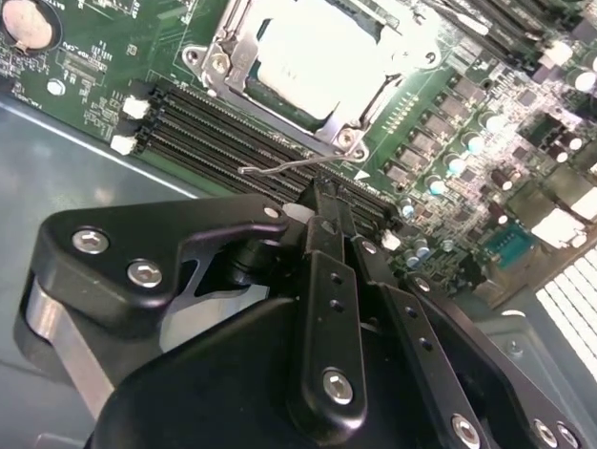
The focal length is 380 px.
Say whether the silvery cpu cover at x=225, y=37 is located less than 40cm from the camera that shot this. yep
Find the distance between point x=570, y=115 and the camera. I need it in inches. about 7.3in
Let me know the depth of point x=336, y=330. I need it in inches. about 3.0in
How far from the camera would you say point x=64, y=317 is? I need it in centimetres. about 6.8cm
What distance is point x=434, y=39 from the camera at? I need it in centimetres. about 16.7cm
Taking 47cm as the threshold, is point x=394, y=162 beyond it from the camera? nope
